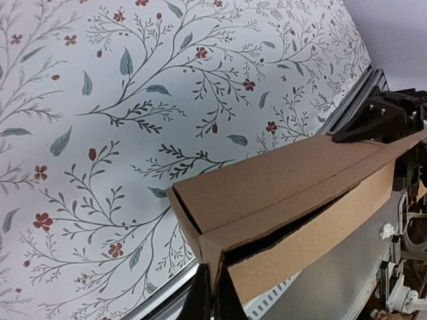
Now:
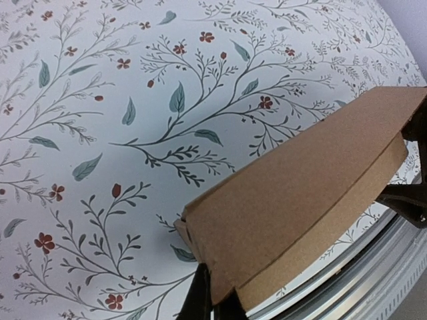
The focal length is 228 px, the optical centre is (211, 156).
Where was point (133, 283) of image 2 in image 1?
[126, 228]
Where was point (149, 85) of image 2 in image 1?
[98, 55]
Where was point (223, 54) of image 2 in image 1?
[159, 14]
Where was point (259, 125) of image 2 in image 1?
[198, 72]
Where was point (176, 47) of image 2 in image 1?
[115, 15]
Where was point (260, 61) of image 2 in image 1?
[192, 15]
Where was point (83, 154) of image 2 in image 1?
[55, 131]
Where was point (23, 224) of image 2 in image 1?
[18, 213]
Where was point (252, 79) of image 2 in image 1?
[187, 33]
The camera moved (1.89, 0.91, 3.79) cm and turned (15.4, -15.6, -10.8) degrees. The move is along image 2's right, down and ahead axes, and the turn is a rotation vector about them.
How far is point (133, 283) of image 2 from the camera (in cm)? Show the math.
Same point in image 1: (126, 228)
Lens distortion: too large to triangulate
Estimated depth ≈ 16.1 cm
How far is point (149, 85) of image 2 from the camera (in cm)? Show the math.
Same point in image 1: (98, 55)
Lens distortion: too large to triangulate
Estimated depth ≈ 19.8 cm
